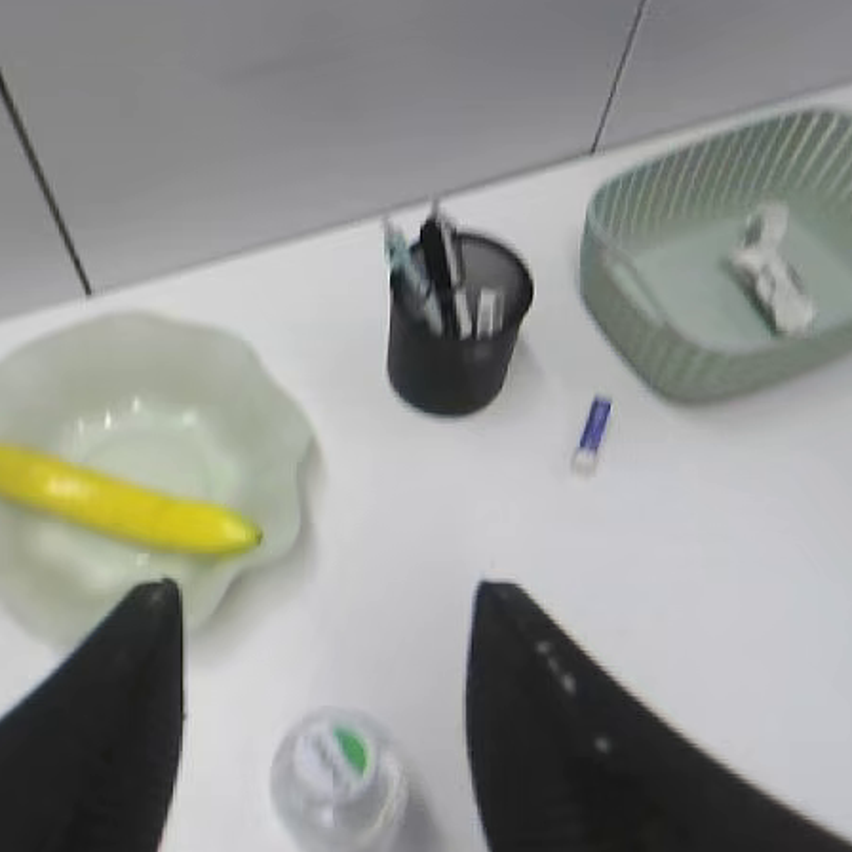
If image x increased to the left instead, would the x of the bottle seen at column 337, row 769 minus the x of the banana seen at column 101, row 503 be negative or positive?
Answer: Negative.
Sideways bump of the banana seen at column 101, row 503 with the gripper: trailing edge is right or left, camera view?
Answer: Right.
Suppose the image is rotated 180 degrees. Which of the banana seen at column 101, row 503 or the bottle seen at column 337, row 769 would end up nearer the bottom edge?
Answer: The banana.
